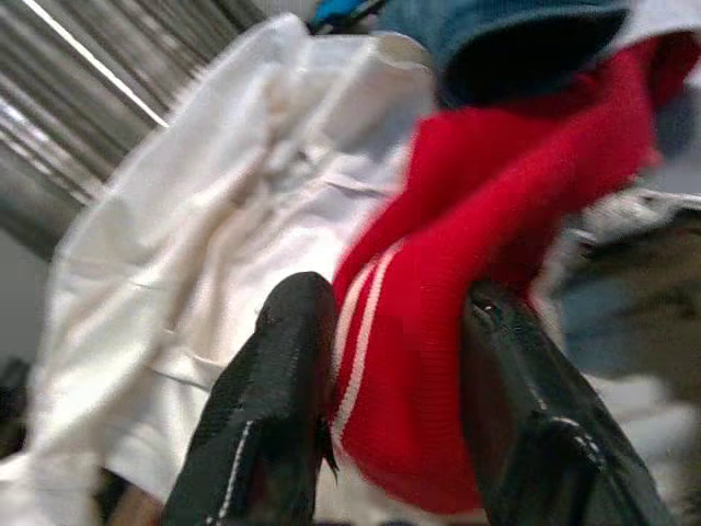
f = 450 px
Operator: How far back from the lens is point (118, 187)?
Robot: ~10.3 in.
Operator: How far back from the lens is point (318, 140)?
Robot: ~10.3 in.
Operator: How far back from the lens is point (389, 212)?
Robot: ~4.6 in.
